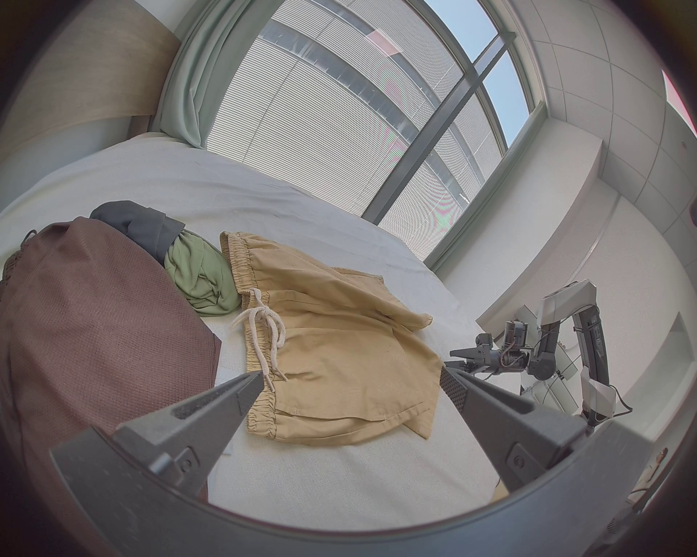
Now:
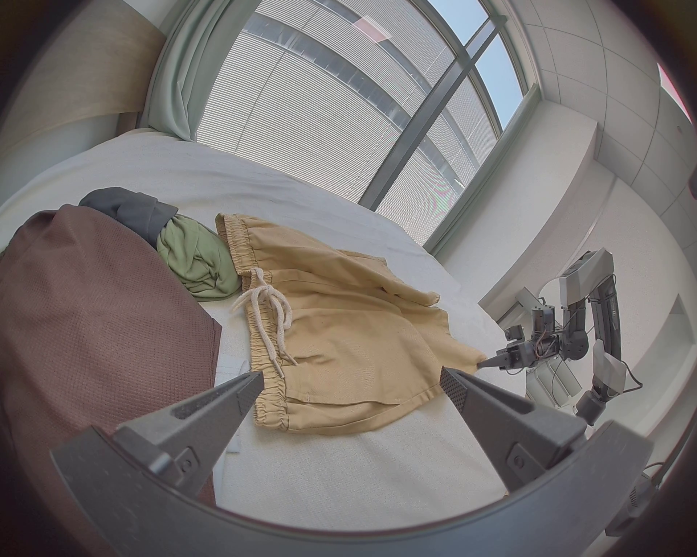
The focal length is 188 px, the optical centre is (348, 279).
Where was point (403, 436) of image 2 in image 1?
[383, 451]
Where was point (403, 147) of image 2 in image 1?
[410, 160]
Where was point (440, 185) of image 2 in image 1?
[445, 199]
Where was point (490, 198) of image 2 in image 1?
[493, 215]
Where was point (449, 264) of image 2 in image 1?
[449, 279]
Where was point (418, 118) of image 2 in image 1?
[425, 132]
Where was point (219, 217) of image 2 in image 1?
[223, 235]
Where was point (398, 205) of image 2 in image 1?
[402, 217]
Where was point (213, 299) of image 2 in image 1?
[214, 315]
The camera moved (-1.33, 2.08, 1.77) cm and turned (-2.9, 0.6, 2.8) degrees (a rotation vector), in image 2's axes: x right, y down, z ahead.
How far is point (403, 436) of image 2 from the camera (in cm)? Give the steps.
Match in image 1: (383, 451)
Lens distortion: too large to triangulate
Estimated depth ~ 18.2 cm
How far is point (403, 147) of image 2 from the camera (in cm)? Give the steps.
Match in image 1: (410, 160)
Lens distortion: too large to triangulate
Estimated depth ~ 120.7 cm
